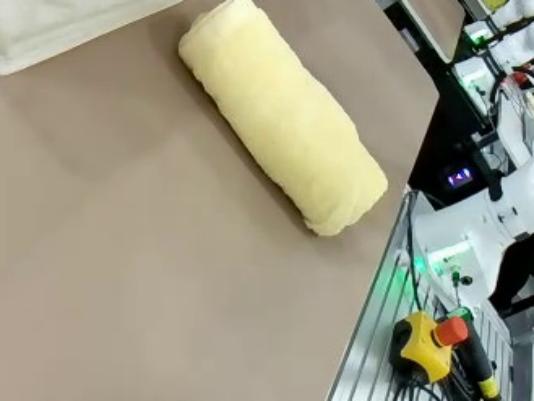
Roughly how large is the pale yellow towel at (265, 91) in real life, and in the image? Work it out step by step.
Real size ≈ 20.8 cm
Opposite edges: (204, 15), (362, 213)
Size in pixels = sqrt((362 - 204)^2 + (213 - 15)^2) = 253 px
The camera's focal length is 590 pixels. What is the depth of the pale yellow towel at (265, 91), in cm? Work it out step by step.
Depth = focal length * real size / size in pixels = 590 * 20.8 / 253 = 48.5 cm
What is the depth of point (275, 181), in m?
0.493
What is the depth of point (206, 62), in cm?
44.6
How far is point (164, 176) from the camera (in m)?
0.398
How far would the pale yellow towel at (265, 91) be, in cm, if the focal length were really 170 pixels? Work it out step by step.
Depth = focal length * real size / size in pixels = 170 * 20.8 / 253 = 14.0 cm
